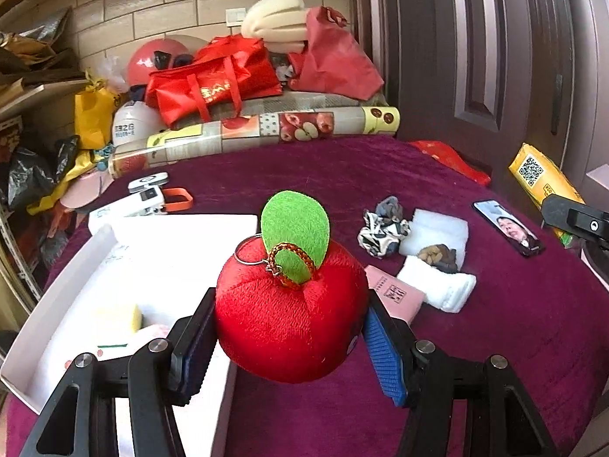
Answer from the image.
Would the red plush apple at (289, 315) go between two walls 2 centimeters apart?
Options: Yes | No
No
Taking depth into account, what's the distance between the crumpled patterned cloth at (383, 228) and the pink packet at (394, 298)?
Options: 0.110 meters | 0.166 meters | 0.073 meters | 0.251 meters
0.110 meters
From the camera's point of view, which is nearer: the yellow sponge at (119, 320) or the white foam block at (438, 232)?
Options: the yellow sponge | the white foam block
the yellow sponge
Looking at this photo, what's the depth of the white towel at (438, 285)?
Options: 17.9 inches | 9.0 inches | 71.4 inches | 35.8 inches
9.0 inches
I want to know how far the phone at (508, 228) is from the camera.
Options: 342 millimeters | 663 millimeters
342 millimeters
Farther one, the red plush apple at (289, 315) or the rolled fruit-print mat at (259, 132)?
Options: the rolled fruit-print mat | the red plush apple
the rolled fruit-print mat
